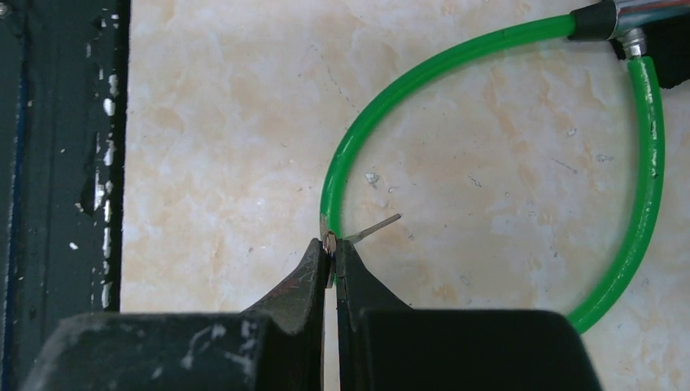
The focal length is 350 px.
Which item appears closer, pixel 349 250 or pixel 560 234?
pixel 349 250

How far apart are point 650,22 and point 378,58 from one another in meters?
0.155

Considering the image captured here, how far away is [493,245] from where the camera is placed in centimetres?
21.7

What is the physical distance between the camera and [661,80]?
0.678 feet

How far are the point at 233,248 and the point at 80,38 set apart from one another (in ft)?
0.594

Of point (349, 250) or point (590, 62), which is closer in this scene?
point (349, 250)

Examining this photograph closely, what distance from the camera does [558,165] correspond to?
21.9 centimetres

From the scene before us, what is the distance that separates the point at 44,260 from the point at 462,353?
0.939 ft

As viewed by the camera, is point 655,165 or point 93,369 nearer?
point 93,369

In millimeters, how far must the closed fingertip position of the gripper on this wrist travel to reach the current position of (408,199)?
88

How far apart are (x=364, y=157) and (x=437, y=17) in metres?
0.106

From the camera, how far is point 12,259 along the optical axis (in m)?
0.226

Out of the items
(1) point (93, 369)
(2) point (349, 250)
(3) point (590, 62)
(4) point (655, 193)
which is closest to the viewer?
(1) point (93, 369)

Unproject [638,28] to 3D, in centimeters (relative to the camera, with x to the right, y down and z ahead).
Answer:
(16.9, -9.7, 20.1)

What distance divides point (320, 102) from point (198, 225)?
4.43 inches

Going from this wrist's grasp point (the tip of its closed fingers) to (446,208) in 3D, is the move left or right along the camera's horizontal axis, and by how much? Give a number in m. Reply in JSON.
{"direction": "right", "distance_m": 0.067}

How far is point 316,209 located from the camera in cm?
22.5

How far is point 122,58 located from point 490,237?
10.74 inches

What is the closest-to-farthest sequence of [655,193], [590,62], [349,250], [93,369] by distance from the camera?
[93,369] → [349,250] → [655,193] → [590,62]

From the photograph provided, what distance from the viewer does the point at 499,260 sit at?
0.216 meters

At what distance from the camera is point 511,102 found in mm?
224

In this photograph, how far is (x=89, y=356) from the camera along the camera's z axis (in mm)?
31

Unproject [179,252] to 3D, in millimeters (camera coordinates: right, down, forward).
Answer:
(-107, 36, 226)

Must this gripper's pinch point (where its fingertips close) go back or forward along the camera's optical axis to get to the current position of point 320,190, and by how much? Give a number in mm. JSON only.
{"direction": "forward", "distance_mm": 77}

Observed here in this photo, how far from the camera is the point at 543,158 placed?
0.220 metres

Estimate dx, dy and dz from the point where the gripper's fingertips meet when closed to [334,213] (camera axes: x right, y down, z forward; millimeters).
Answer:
(-3, -11, 71)

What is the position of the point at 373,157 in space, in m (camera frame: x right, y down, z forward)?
(0.018, -0.026, 0.226)
